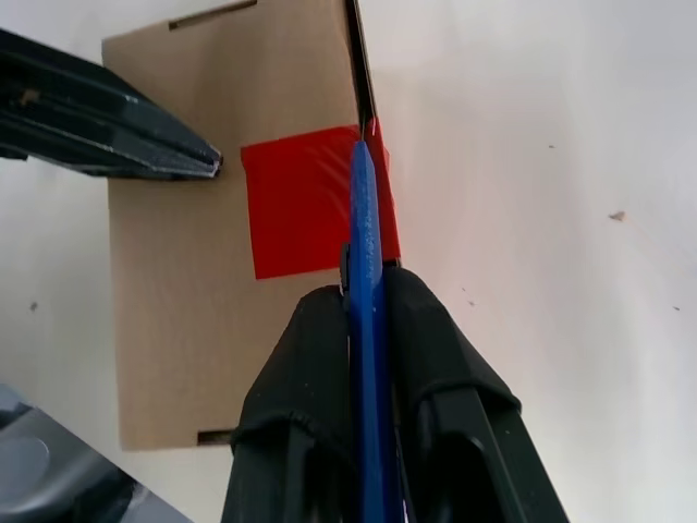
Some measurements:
- the spot at pixel column 548, row 191 vs the red tape at column 309, row 201 farther: The spot at pixel column 548, row 191
- the spot at pixel column 326, row 361 depth: 6.5 centimetres
- foreground pick, the spot at pixel column 119, row 210 vs the spot at pixel column 621, row 171: The spot at pixel column 119, row 210
- measured distance the spot at pixel column 548, row 191 to the red tape at column 309, row 201: 11.0 centimetres
- d(the spot at pixel column 608, row 392, the spot at pixel column 326, row 361): 14.8 centimetres
- the spot at pixel column 608, row 392 depth estimate: 16.2 centimetres
- depth at the spot at pixel column 648, row 429: 15.7 centimetres
- the spot at pixel column 578, row 328 range from camera: 16.7 centimetres
